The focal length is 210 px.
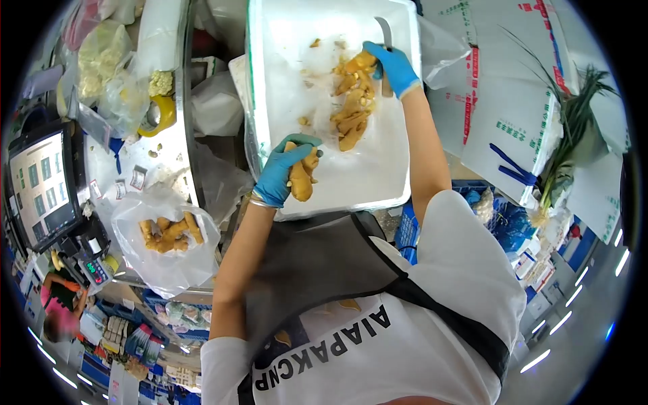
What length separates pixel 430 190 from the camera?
0.356 m

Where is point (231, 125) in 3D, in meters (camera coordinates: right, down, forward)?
(-0.316, -0.268, 0.665)

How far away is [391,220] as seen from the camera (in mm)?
1764

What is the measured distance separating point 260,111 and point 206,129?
324 mm

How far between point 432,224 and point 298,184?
23.6 centimetres

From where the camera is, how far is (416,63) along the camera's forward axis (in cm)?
34.6

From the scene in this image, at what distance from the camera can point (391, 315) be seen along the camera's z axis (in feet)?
0.569

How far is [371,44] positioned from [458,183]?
5.727ft

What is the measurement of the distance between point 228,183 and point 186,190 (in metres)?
0.339

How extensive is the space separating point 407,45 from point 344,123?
0.927 feet

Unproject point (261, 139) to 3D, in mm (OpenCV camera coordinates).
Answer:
(-113, -119, 384)

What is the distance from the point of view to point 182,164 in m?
0.459

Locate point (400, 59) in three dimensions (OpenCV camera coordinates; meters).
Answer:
(0.154, -0.267, 0.306)

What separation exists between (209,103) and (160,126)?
0.565 ft

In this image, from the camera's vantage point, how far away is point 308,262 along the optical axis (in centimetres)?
27.5

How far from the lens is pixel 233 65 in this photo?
46.9cm

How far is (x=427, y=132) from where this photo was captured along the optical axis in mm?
327

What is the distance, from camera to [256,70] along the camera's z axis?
1.033 ft
